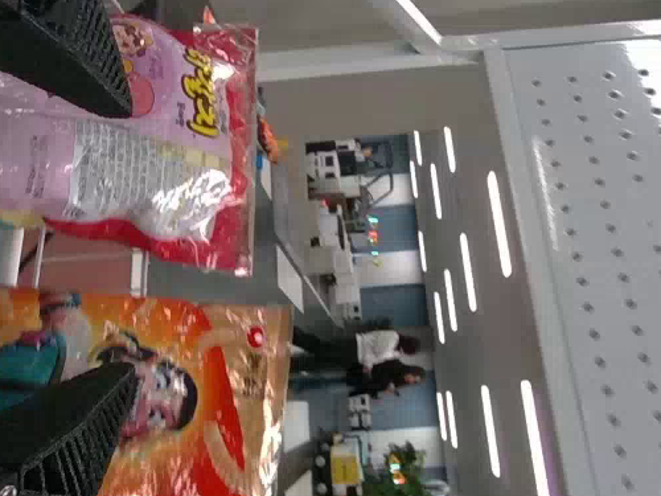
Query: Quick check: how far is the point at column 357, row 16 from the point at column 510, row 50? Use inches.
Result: Approximately 61.8 in
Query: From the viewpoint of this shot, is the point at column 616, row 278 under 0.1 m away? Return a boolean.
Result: False
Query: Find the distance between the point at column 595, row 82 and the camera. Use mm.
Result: Approximately 354 mm
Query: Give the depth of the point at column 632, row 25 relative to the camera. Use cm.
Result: Approximately 36.9 cm
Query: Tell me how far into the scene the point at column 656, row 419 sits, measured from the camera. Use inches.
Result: Approximately 11.3 in
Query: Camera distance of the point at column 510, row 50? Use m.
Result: Approximately 0.368 m
